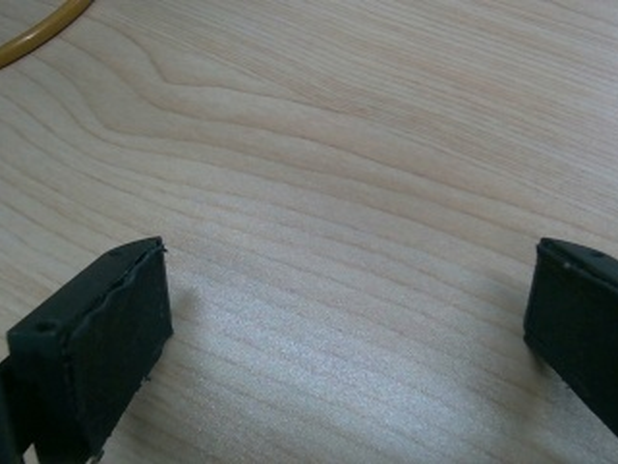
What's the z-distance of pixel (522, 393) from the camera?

Roughly 9.3 centimeters from the viewpoint.

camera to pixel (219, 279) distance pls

I'd estimate 10.6 centimeters.

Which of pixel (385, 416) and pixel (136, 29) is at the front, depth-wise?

Should be pixel (385, 416).

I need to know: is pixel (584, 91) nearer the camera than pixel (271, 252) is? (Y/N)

N.

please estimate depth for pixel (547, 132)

12.7 centimeters or so.

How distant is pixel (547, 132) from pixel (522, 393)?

Roughly 7.9 centimeters in a straight line.

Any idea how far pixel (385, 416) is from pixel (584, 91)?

About 12.1 centimeters.

